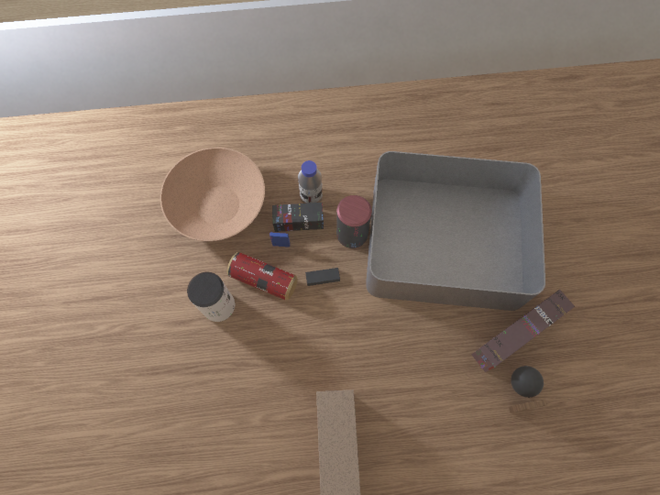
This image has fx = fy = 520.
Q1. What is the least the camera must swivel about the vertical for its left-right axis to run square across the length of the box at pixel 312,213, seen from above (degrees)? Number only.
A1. 87

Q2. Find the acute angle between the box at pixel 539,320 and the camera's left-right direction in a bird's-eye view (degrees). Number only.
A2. 35

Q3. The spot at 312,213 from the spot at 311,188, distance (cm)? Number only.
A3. 5.4

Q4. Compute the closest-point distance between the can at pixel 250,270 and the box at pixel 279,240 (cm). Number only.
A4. 4.8

